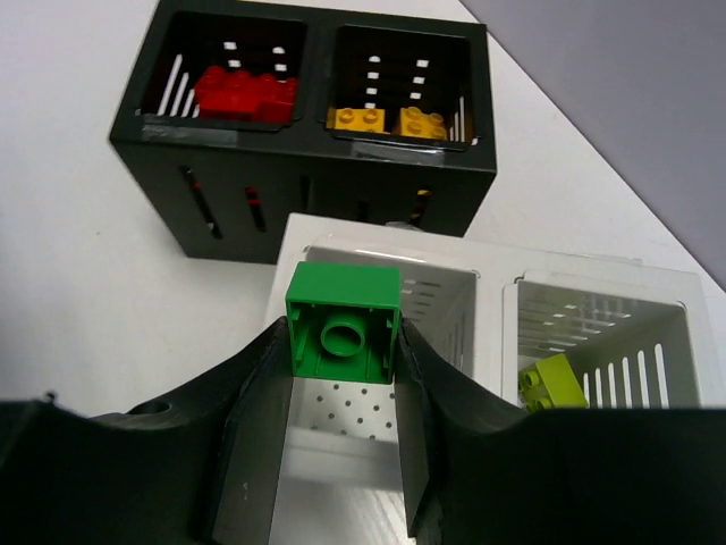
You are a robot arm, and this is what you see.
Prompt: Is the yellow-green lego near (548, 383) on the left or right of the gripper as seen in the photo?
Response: right

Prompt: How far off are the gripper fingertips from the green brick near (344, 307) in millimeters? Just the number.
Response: 20

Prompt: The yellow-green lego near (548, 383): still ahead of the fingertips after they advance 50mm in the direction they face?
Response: No

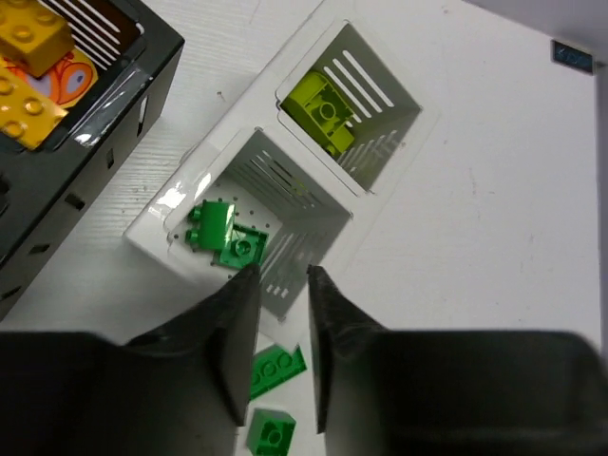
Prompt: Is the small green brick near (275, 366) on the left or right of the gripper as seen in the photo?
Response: left

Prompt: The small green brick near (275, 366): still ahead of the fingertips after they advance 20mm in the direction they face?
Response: Yes

